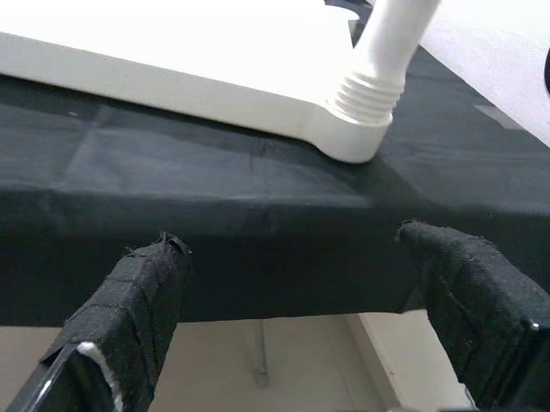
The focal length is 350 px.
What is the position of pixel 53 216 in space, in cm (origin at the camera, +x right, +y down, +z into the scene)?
(-12.4, 0.6, 19.4)

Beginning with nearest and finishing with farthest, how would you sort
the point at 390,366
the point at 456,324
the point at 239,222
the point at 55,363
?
the point at 55,363 → the point at 456,324 → the point at 239,222 → the point at 390,366

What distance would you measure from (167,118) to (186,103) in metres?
0.02

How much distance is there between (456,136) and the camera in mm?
342

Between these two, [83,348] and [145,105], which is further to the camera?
[145,105]

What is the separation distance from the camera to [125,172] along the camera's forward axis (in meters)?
0.21

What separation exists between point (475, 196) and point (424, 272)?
0.20 m

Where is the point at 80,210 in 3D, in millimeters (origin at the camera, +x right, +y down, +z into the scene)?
(-110, 3, 196)

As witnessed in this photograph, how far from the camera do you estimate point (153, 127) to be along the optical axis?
25.2cm

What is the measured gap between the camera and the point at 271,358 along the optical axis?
83.5 cm

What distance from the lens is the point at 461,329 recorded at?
0.08 metres

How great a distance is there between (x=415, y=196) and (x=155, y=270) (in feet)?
0.67

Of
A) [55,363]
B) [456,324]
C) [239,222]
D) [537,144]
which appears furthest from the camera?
[537,144]

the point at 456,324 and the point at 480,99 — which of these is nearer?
the point at 456,324

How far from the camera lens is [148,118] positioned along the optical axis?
0.846ft

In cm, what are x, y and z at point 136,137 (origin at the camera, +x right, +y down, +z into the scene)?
(-9.7, -4.7, 24.0)

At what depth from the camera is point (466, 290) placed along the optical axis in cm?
7.6

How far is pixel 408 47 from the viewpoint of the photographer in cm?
22.7

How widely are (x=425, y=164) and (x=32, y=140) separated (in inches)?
11.04

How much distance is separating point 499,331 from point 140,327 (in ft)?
0.23

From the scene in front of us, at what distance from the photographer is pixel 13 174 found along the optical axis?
0.19 metres

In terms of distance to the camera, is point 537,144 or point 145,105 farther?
point 537,144

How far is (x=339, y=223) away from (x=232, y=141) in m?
0.10
